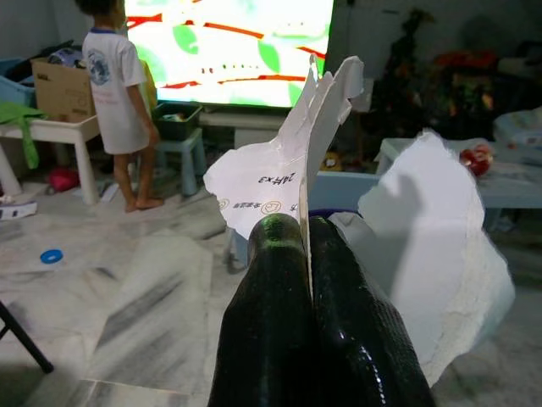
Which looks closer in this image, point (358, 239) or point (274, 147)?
point (358, 239)

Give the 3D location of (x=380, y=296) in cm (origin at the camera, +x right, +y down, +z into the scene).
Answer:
(2.1, 1.8, 6.6)

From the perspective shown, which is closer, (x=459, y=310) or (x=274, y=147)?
(x=459, y=310)

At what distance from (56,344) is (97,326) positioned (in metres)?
0.117

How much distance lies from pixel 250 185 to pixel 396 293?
0.245 ft

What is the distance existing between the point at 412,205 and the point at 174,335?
1.119 metres

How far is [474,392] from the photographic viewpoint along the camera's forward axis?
38.68 inches

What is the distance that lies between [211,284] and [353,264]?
1287mm

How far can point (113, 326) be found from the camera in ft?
3.635

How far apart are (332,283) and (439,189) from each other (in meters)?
0.072

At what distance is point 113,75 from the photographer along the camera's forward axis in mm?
1362

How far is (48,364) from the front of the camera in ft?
3.190

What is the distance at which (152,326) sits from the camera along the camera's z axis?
1.120 metres

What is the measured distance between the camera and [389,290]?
115mm

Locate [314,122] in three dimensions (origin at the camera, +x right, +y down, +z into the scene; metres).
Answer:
(0.014, -0.028, 0.121)

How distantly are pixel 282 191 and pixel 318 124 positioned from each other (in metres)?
0.030

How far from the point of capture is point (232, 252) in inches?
58.17

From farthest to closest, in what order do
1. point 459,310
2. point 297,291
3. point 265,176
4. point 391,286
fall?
point 265,176, point 391,286, point 459,310, point 297,291

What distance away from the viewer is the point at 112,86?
1383 millimetres

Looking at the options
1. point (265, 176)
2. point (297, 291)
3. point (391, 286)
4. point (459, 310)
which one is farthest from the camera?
point (265, 176)

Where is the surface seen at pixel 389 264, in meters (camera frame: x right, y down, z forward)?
(0.040, 0.021, 0.120)

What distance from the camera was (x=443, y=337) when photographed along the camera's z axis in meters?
0.092

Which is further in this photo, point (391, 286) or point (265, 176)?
point (265, 176)
